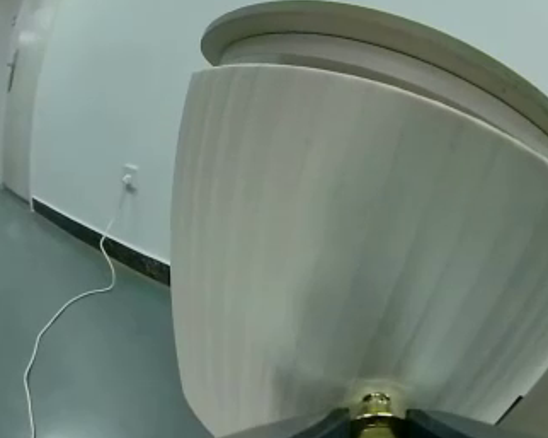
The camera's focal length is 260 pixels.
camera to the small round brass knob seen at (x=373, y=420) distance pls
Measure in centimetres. about 7.8 centimetres
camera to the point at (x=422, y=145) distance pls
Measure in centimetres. about 8.1 centimetres
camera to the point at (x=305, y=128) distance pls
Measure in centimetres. about 9.9 centimetres
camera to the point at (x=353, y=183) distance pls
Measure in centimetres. about 9.3 centimetres
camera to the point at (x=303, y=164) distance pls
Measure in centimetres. about 10.1 centimetres
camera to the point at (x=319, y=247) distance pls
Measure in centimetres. about 10.0 centimetres
